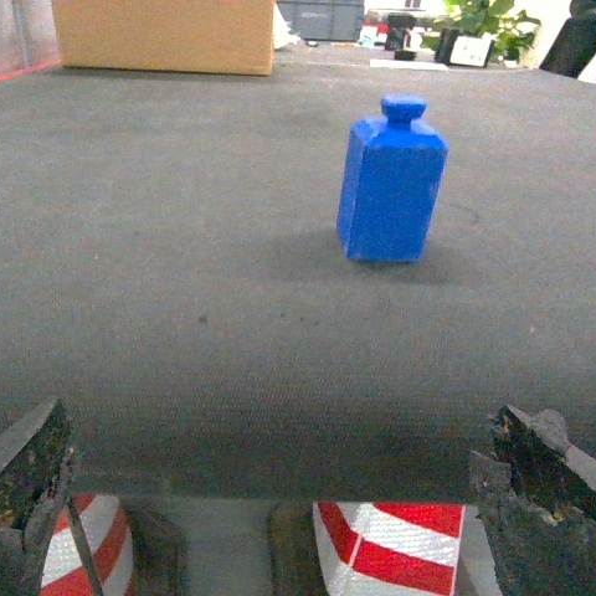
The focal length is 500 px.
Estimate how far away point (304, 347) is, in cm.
23.4
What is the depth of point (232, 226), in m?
0.341
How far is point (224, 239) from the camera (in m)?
0.324
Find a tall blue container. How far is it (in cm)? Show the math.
Position in the image: (397, 152)
Edges: (381, 259), (405, 96)
Size in pixels = √((405 − 381)² + (259 − 96)²) = 165 px
Actual size ≈ 9.0 cm
Distance = focal length × actual size ÷ size in pixels = 500 × 9.0 ÷ 165 = 27.3 cm
